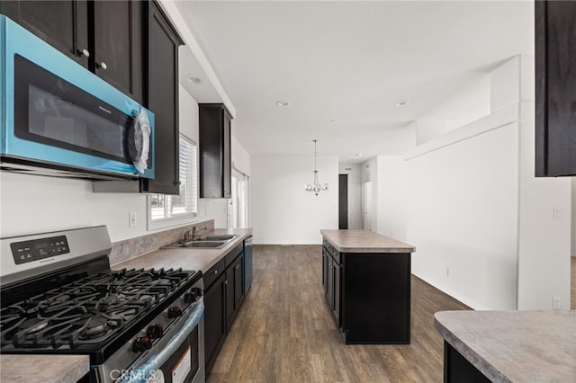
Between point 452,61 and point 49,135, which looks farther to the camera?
point 452,61

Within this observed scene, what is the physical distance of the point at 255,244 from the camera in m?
8.10

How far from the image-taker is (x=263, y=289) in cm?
419

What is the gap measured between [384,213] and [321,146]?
311 cm

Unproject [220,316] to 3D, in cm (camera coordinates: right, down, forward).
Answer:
(-59, 109, 232)

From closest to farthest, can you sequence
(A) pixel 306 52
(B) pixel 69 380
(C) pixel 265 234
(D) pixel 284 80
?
(B) pixel 69 380 < (A) pixel 306 52 < (D) pixel 284 80 < (C) pixel 265 234

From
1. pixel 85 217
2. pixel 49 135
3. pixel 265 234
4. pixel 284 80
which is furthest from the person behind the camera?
pixel 265 234

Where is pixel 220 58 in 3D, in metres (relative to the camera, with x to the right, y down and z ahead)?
(-0.67, -1.32, 2.65)

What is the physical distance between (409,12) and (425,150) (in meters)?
2.91

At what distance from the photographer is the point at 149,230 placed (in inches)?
89.0

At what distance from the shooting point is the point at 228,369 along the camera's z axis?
2.19 m

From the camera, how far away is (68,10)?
3.47 feet

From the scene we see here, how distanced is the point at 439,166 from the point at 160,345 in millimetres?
4263

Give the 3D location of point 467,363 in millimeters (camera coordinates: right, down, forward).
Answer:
(586, 563, 867)

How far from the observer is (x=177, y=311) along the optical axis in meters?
1.26

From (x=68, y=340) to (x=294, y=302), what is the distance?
314cm

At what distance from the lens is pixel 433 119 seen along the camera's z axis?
462 cm

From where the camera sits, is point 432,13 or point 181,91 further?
point 181,91

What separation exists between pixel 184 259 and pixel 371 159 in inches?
314

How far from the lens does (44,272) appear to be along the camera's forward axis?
45.6 inches

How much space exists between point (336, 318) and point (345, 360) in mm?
646

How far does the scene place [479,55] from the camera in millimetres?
2609
